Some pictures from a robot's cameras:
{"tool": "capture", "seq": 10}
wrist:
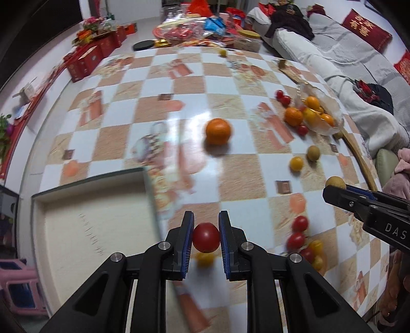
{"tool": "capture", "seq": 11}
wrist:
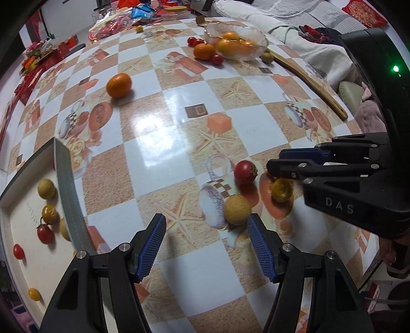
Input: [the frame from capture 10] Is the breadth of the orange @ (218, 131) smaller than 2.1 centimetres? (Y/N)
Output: N
